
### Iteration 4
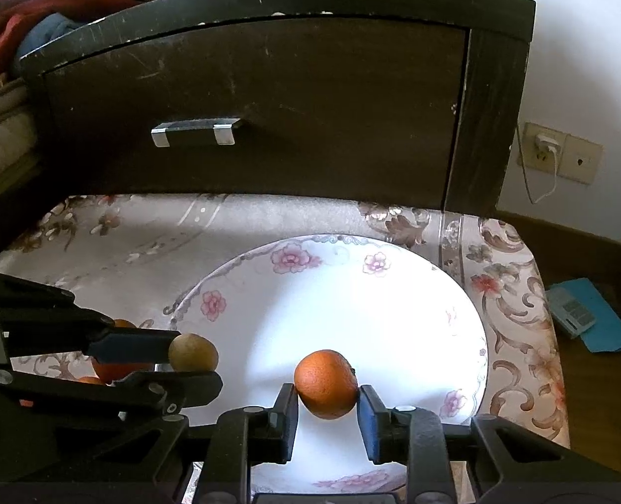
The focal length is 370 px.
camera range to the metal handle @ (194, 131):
29.5 centimetres.

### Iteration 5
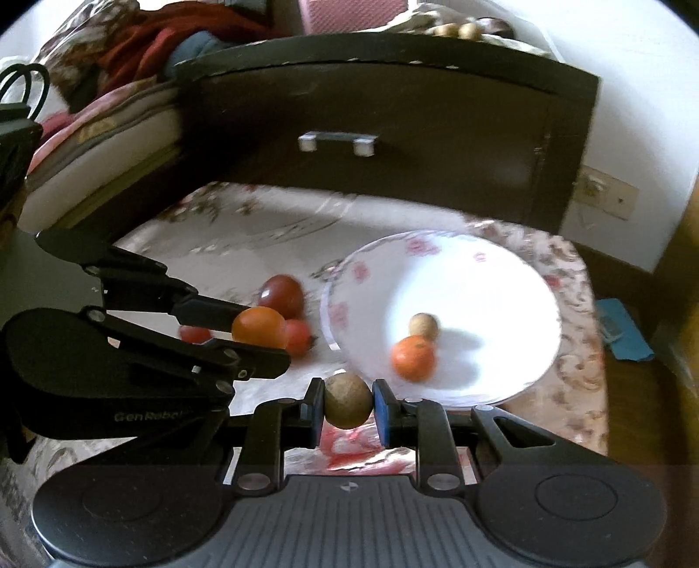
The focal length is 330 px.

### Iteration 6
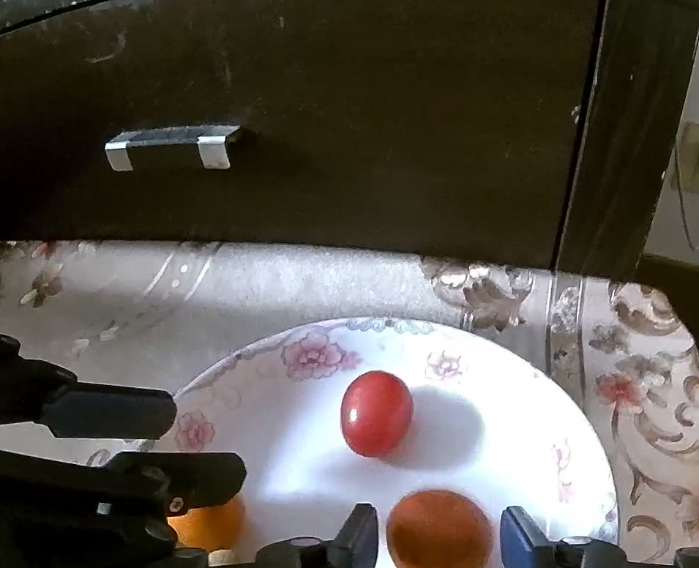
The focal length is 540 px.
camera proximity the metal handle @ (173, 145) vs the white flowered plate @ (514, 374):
The white flowered plate.
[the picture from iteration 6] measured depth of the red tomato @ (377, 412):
19.3 centimetres.
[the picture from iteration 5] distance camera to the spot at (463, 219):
32.8 centimetres.
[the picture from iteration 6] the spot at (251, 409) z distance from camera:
21.9 centimetres.
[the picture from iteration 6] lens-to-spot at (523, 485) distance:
17.6 centimetres.
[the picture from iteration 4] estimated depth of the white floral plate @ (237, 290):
23.2 centimetres.
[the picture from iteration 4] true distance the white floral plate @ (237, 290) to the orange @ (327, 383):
12.3 centimetres.
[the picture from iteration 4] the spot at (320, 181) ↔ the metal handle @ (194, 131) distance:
11.7 centimetres.
